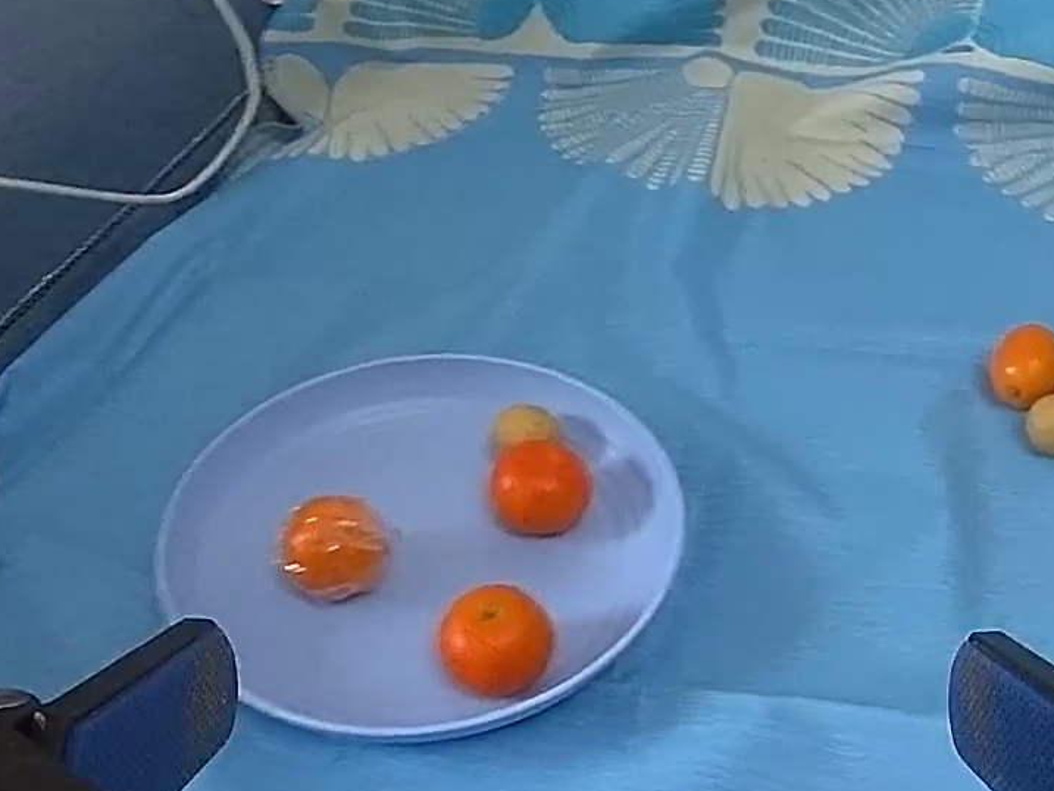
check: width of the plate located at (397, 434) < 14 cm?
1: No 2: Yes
1: No
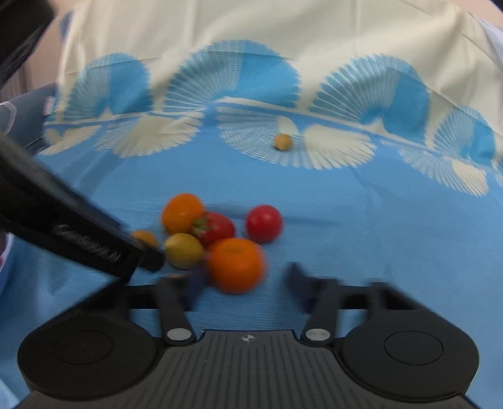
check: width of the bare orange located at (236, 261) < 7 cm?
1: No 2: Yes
2: Yes
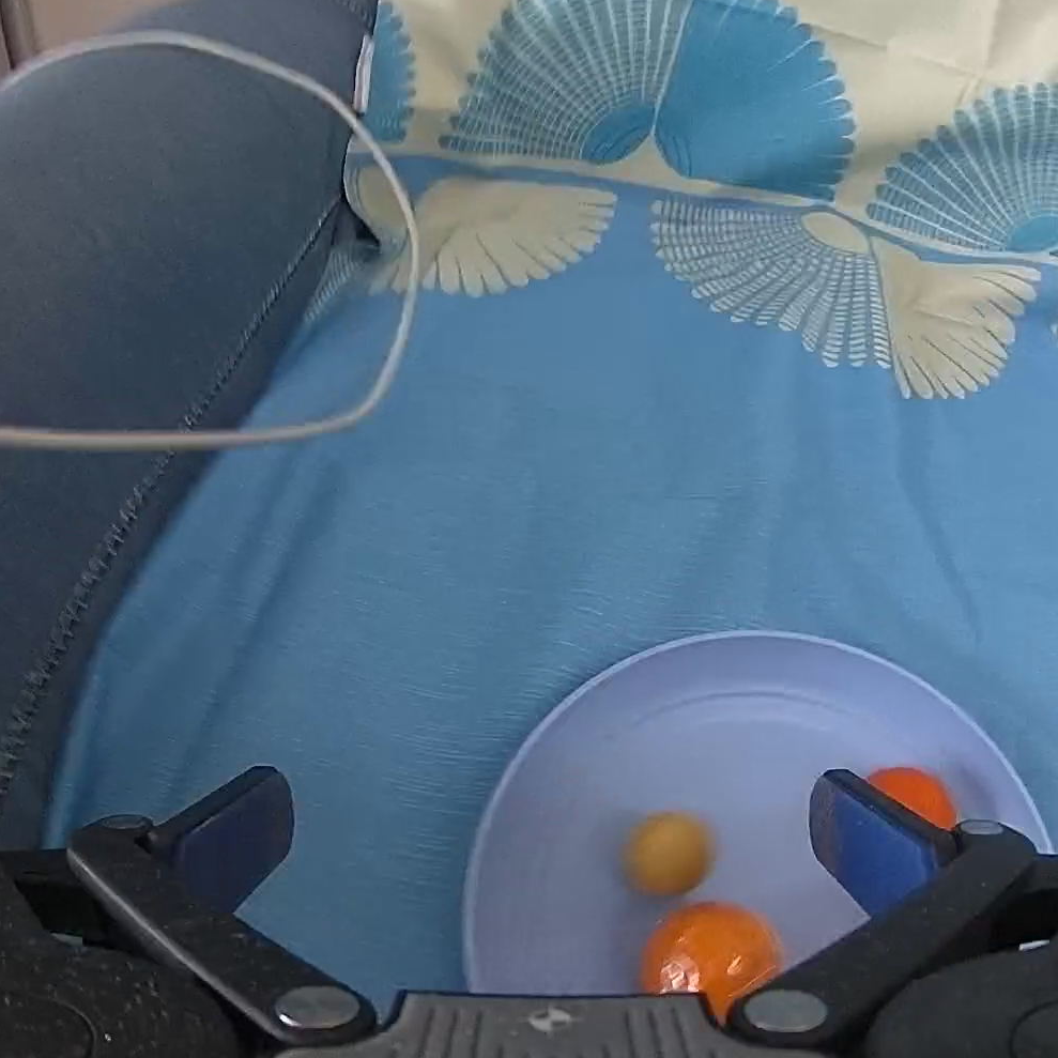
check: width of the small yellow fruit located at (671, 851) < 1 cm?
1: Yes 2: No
2: No
